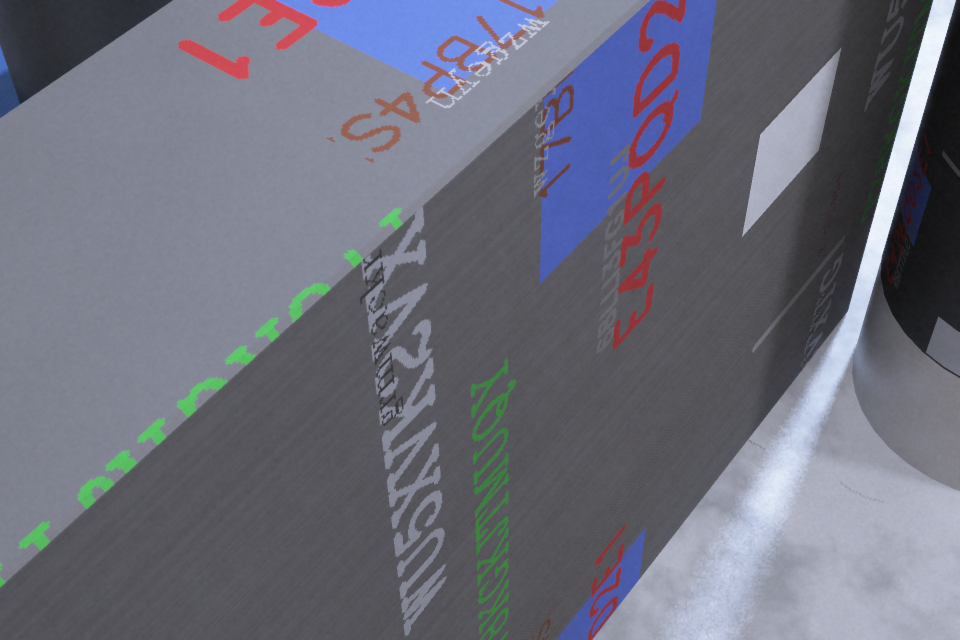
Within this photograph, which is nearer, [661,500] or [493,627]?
[493,627]

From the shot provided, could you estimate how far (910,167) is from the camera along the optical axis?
0.33 metres

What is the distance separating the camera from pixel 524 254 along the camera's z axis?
0.20 meters

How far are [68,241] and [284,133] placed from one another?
3.0 cm

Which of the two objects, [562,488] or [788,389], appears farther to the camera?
[788,389]

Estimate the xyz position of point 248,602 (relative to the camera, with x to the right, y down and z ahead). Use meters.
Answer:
(-0.030, 0.036, 0.181)

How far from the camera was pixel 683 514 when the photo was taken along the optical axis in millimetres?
353

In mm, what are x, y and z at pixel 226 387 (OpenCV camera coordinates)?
(-28, 7, 153)

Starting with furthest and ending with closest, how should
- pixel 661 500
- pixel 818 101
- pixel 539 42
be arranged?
pixel 661 500 → pixel 818 101 → pixel 539 42

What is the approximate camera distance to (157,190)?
17.2cm

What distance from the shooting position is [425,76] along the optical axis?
185 millimetres

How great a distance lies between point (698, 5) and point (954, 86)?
112 millimetres

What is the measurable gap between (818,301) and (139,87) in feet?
0.75

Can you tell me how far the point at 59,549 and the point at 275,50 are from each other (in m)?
0.08

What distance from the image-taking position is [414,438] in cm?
19.9

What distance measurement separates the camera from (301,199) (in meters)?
0.17

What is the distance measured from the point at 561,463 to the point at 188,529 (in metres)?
0.11

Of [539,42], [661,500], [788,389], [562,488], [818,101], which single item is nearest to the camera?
[539,42]

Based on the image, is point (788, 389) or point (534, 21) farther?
point (788, 389)

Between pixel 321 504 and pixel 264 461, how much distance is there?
20 millimetres

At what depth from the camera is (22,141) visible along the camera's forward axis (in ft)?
0.58

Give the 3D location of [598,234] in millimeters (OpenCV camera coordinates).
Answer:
(19, -13, 221)

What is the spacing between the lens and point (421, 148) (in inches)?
6.92
